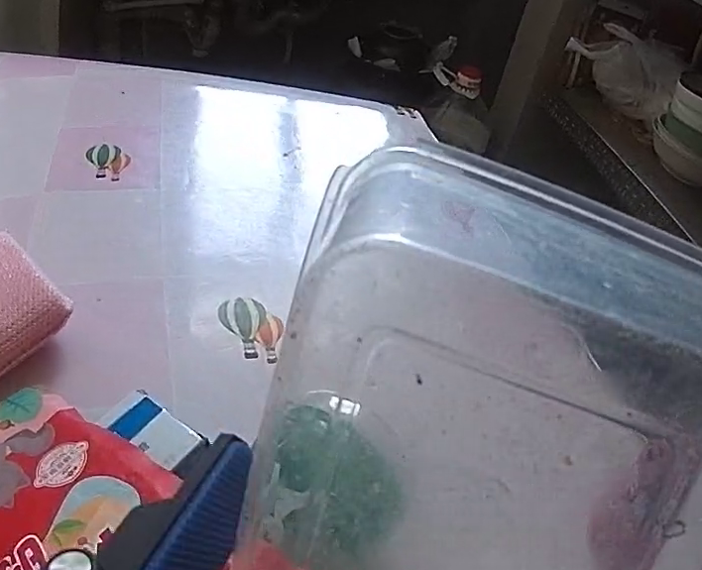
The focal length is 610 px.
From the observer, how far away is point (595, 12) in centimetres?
99.0

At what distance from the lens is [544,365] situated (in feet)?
0.276

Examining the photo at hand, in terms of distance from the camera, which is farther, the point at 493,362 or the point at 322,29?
the point at 322,29

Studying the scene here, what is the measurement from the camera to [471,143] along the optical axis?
3.868 feet

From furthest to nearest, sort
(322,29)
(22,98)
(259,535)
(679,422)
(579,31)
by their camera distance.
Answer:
(322,29)
(579,31)
(22,98)
(259,535)
(679,422)

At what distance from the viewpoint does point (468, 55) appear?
1471 mm

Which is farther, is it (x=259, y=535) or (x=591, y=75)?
(x=591, y=75)

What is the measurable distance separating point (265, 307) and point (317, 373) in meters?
0.291

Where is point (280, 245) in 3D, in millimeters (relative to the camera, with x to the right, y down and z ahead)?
(-50, -27, 427)

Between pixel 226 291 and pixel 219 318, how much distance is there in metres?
0.024

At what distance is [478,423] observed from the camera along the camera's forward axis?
0.289ft

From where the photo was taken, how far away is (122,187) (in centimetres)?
44.4

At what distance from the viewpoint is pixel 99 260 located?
0.385 meters

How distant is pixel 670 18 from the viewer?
1.016 m

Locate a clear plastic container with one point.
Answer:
(501, 467)

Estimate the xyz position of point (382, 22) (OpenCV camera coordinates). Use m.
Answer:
(0.058, -0.673, 1.476)

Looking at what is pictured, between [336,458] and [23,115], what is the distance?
0.537 metres

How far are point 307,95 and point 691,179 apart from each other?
2.100 ft
